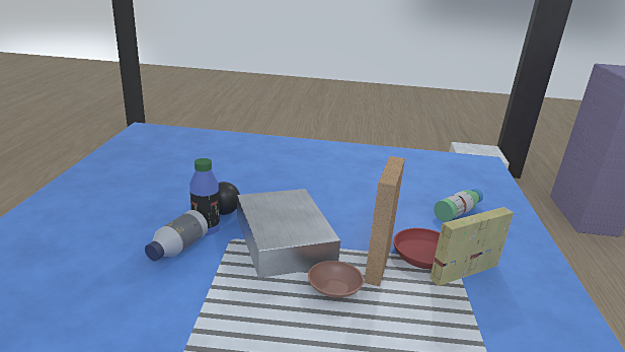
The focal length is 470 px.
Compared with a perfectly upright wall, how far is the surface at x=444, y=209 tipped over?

1 degree.

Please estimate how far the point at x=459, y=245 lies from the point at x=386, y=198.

15.7cm.

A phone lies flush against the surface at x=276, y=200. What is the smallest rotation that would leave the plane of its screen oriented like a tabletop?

0 degrees.

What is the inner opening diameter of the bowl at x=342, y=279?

8.2cm.

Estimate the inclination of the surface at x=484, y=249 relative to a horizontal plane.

90 degrees.

